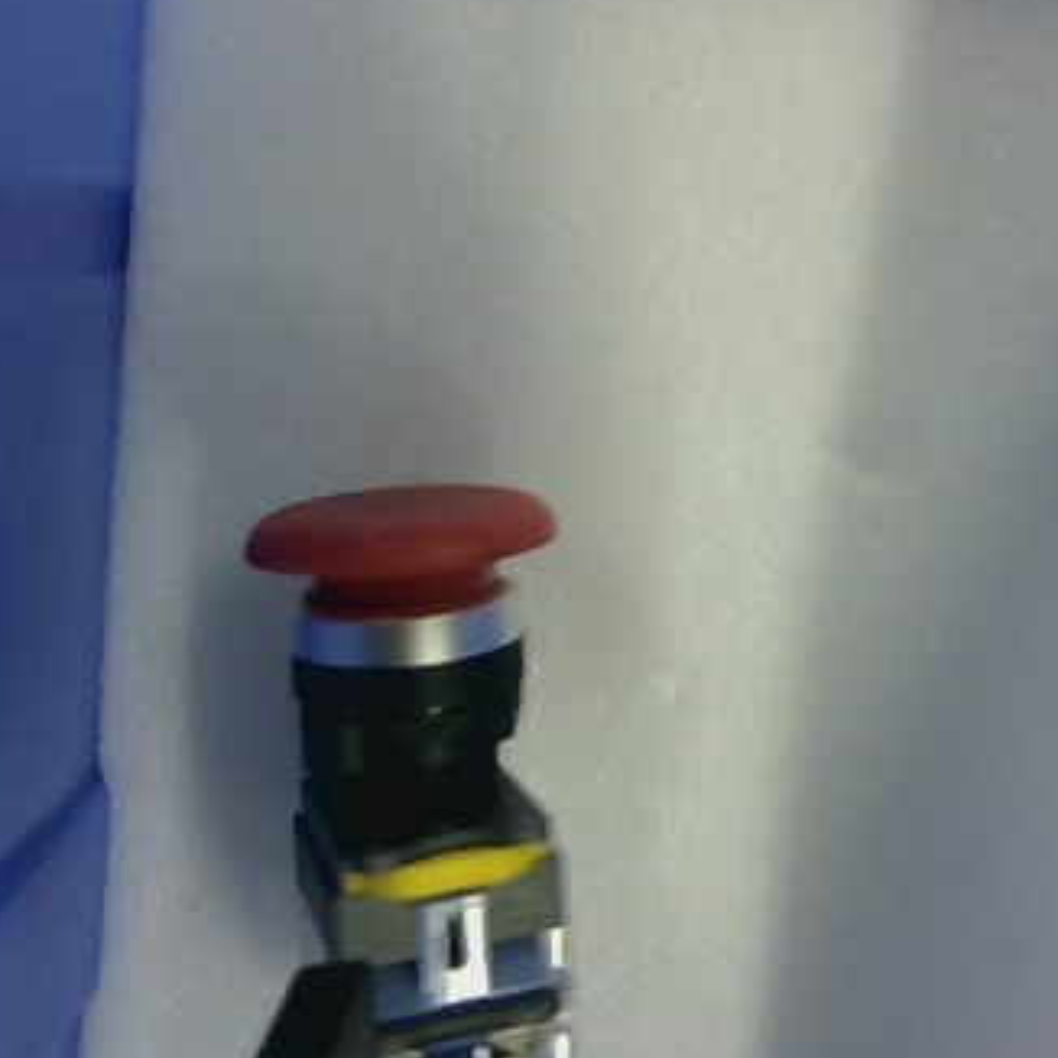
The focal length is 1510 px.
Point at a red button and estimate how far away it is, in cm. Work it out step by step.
Location: (387, 553)
Opposite edges: (251, 562), (543, 544)
Apparent size = √((543 - 251)² + (562 - 544)²) = 293 px
True size ≈ 3.8 cm
Distance = focal length × true size / apparent size = 1510 × 3.8 / 293 = 19.6 cm
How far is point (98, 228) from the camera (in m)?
0.196
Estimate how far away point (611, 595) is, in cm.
21.5
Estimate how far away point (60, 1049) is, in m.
0.214
